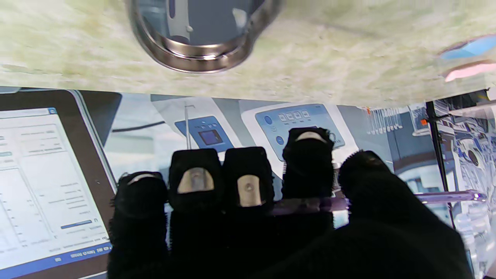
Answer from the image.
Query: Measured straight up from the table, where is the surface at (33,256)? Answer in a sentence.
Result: It's 28.2 centimeters up.
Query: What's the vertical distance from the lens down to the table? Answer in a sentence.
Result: The camera is at 14.9 centimeters.
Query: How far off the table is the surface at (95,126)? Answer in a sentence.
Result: Its height is 5.4 centimeters.
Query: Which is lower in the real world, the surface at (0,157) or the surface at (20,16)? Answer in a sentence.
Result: It's the surface at (20,16).
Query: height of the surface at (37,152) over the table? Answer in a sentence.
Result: Its height is 9.9 centimeters.
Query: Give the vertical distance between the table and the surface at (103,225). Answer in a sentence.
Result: Its height is 25.2 centimeters.
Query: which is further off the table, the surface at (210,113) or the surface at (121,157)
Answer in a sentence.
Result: The surface at (121,157) is higher.
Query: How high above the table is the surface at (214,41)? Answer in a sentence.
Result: Its height is 0.0 centimeters.
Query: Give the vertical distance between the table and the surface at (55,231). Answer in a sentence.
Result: Its height is 24.6 centimeters.
